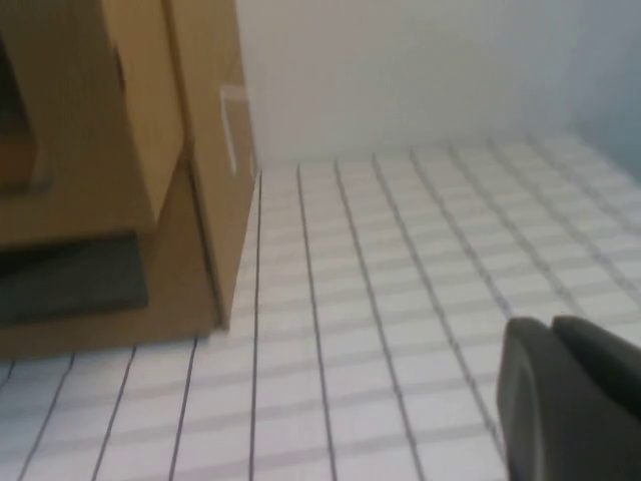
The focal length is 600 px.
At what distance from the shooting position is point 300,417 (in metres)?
0.394

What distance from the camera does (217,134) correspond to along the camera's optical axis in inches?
20.07

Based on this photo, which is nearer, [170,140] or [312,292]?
[170,140]

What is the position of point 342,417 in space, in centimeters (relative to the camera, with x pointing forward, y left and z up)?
(39.0, -1.9, -11.0)

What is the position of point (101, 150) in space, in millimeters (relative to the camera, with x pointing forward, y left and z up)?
(315, 109, 50)

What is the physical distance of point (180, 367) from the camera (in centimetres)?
45.6

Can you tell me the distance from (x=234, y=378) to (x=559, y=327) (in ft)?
1.167

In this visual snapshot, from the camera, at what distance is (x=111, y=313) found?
46.9cm

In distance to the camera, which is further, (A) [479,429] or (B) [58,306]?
(B) [58,306]

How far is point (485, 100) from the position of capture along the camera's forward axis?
29.03 inches

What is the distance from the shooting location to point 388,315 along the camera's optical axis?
1.600 feet

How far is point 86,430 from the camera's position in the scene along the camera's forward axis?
407mm

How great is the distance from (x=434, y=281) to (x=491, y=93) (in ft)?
1.043

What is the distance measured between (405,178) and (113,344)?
40.8 centimetres

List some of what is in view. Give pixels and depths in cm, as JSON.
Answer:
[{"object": "box", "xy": [130, 151], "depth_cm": 31.6}]

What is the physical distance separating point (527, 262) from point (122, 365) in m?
0.351

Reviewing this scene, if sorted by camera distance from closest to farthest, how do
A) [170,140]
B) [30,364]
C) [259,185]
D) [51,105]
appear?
[51,105] → [170,140] → [30,364] → [259,185]

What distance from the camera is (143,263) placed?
1.480ft
